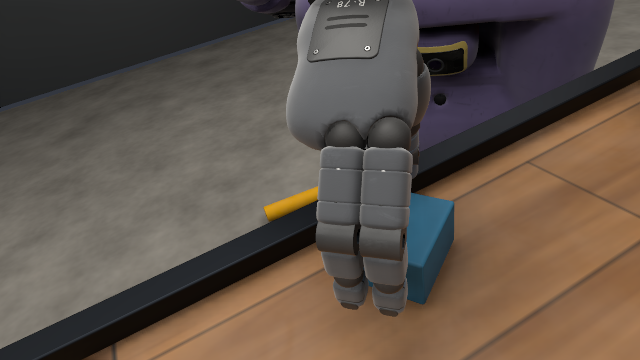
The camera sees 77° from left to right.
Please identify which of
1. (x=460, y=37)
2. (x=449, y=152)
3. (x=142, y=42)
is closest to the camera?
(x=449, y=152)

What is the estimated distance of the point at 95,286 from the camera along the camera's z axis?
61.65 inches

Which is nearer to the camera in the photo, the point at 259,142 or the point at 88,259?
the point at 88,259

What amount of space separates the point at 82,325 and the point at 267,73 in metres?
3.070

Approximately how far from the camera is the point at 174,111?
2881 mm

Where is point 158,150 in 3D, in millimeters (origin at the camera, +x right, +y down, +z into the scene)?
(-971, -177, 2423)

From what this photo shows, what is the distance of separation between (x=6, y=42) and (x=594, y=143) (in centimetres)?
455.7

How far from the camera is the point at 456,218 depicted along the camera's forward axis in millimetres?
294

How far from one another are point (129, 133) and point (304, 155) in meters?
1.375

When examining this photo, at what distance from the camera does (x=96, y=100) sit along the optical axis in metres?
3.403

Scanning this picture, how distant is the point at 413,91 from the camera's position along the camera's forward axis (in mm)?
174

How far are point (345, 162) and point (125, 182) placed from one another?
7.477ft

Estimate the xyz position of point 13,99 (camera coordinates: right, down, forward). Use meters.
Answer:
(-2.867, -0.753, 3.770)

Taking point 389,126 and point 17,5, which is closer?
point 389,126

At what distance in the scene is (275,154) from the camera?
2130 mm

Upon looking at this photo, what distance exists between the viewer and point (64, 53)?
378.7 centimetres

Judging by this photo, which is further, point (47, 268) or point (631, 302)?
point (47, 268)

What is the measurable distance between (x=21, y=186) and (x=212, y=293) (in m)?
2.686

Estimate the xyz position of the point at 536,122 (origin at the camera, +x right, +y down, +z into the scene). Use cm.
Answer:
(19.1, -5.1, 35.5)

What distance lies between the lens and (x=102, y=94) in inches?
138.04

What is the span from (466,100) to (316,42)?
517mm

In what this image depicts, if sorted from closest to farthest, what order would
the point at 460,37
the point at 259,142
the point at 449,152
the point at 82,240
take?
1. the point at 449,152
2. the point at 460,37
3. the point at 82,240
4. the point at 259,142

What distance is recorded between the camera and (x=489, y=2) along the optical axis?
47.9 centimetres
